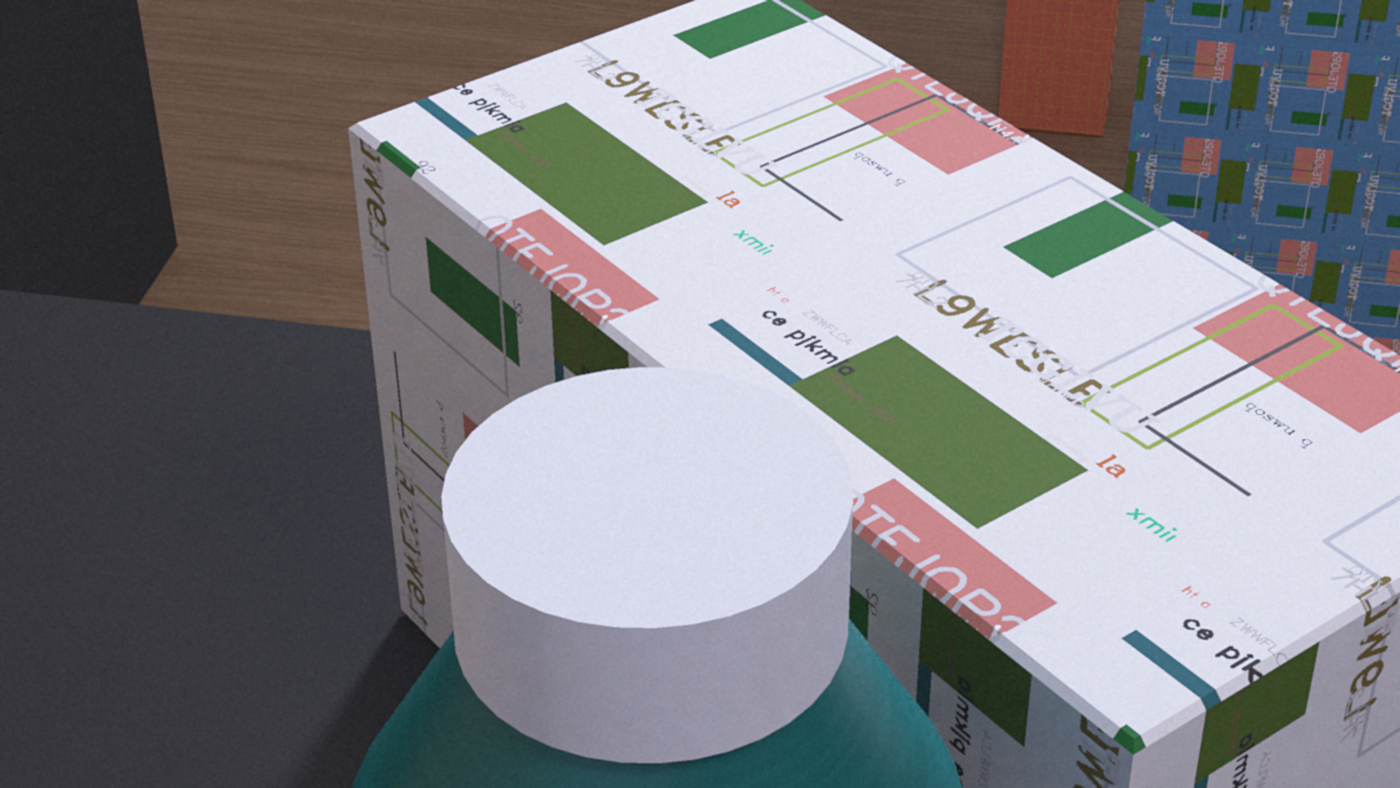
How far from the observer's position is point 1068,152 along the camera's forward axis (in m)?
1.804

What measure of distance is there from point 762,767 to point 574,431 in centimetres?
2.9

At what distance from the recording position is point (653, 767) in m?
0.174

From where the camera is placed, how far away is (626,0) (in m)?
2.002

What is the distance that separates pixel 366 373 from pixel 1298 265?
1.166m

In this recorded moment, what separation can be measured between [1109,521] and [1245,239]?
1272 millimetres

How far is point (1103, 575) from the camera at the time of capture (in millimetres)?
219

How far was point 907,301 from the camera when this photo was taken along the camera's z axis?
0.253 metres

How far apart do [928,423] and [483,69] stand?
5.596 ft

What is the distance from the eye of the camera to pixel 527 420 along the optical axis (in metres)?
0.184

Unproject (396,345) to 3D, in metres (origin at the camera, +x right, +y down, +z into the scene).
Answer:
(-0.037, -0.006, 0.297)

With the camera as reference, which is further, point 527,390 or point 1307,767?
point 527,390

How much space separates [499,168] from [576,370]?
0.097 feet

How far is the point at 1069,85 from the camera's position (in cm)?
179.6

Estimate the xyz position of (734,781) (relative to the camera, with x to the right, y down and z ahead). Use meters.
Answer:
(0.002, 0.028, 0.175)

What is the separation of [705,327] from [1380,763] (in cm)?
7.9

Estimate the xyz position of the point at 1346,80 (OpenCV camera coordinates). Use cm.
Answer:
(36.9, -17.9, 138.3)

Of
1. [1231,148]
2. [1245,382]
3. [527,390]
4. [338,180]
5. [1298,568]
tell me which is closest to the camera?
[1298,568]

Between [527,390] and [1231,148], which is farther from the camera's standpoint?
[1231,148]

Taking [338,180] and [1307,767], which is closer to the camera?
[1307,767]

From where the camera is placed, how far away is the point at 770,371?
24.4 cm

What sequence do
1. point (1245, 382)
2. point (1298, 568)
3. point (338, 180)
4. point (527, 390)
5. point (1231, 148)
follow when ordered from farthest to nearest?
1. point (338, 180)
2. point (1231, 148)
3. point (527, 390)
4. point (1245, 382)
5. point (1298, 568)

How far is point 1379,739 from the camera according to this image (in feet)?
0.756
